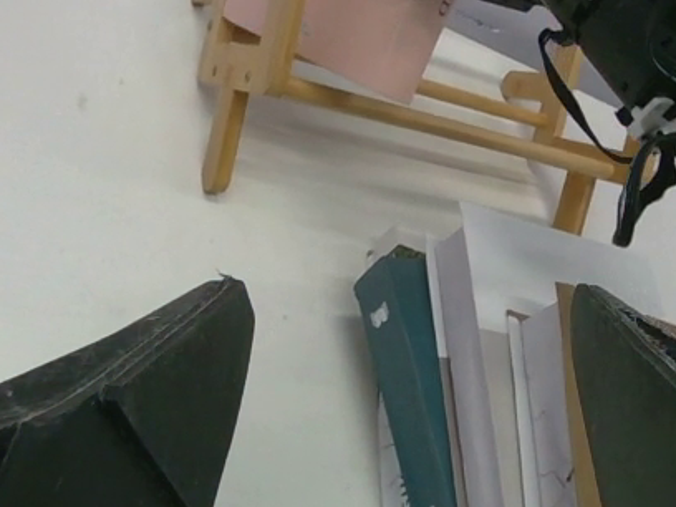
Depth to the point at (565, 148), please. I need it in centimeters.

60.7 cm

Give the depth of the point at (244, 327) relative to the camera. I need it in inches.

6.0 in

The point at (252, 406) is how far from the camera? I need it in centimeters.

43.7 cm

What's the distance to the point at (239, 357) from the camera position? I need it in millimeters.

148 mm

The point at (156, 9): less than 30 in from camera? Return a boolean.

true

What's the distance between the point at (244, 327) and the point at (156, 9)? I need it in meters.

0.478 m

